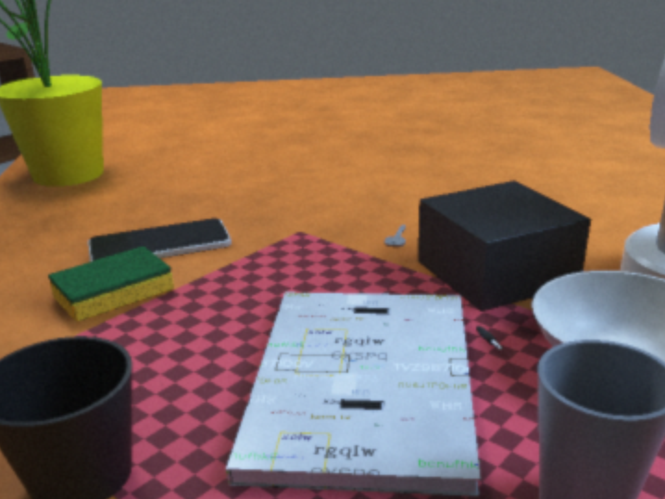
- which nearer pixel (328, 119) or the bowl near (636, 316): bowl near (636, 316)
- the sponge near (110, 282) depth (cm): 65.2
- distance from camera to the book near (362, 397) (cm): 49.7
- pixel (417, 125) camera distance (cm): 118.1
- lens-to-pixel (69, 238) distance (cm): 80.9
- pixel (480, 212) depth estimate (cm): 65.9
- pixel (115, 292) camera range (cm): 65.1
